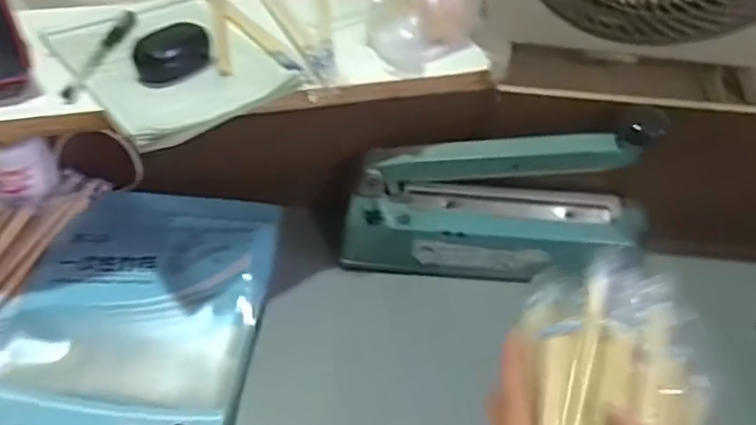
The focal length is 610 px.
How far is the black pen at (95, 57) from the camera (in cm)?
52.7
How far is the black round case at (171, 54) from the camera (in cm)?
50.9
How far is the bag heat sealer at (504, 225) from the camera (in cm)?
59.5
